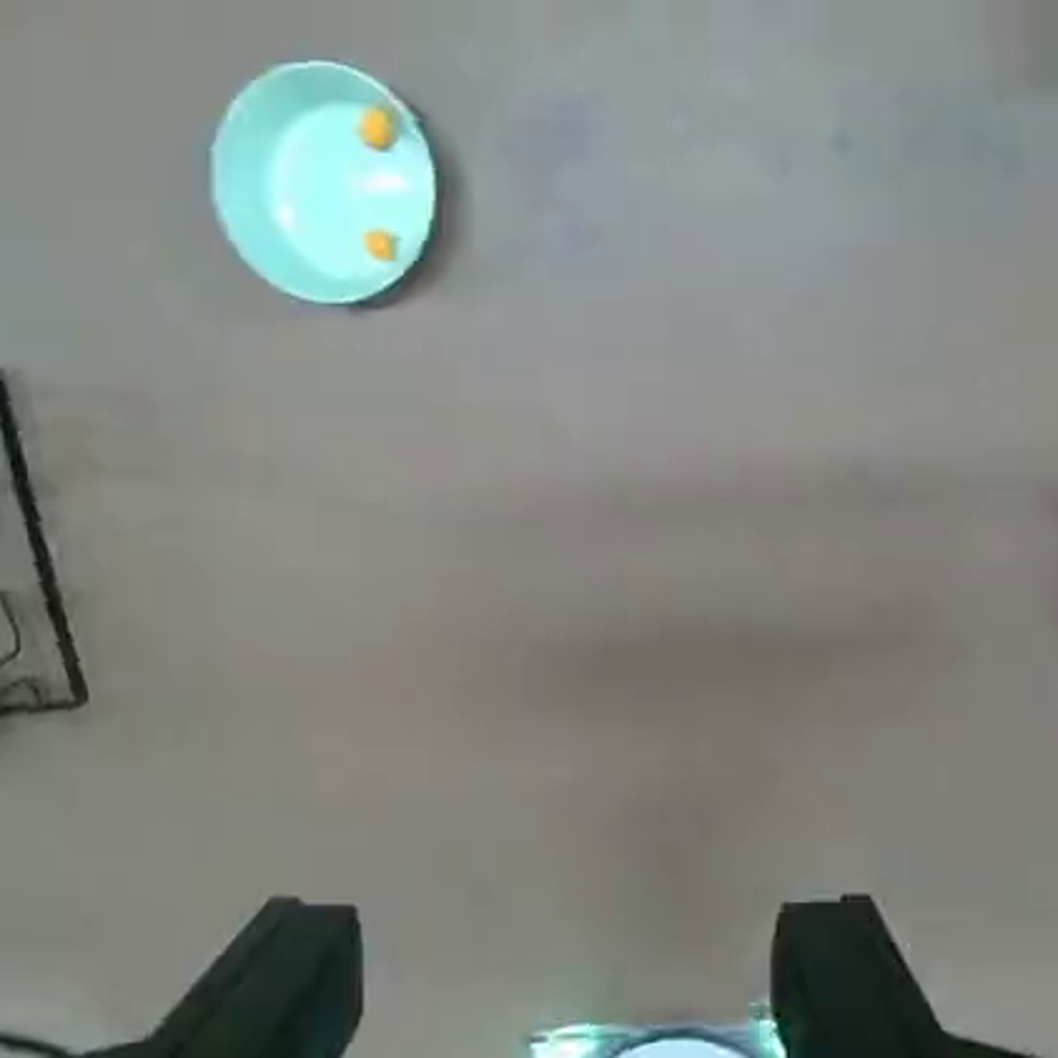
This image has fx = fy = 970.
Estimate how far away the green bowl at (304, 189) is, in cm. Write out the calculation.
Physical span ≈ 11.9 cm
Edge pixels: (211, 183), (434, 183)
Span in the image = 434 - 211 = 223 px
Depth = focal length * physical span / span in the image = 970 * 11.9 / 223 = 51.8 cm
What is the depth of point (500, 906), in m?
0.706
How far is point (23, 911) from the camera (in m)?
0.722
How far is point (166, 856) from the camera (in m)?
0.702
